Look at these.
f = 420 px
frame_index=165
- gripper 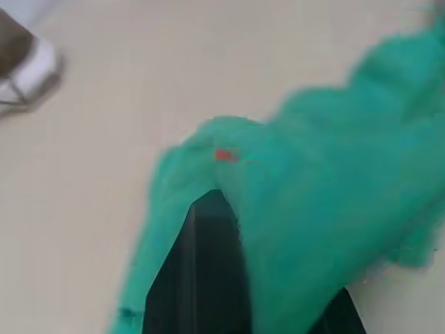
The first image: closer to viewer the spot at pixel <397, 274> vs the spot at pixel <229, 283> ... the spot at pixel <229, 283>
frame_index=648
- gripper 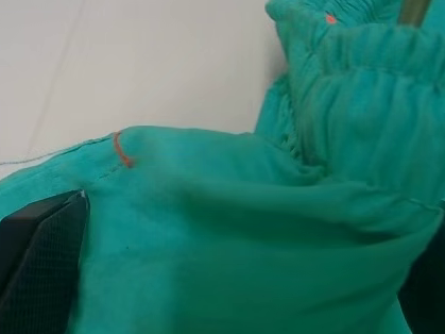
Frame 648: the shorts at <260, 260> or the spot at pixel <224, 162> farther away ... the spot at pixel <224, 162>
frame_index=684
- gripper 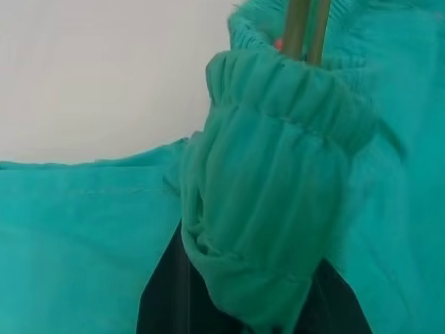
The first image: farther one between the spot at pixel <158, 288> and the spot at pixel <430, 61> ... the spot at pixel <430, 61>
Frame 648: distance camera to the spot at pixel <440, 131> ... 7.2 cm
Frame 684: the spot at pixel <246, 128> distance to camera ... 6.1 cm
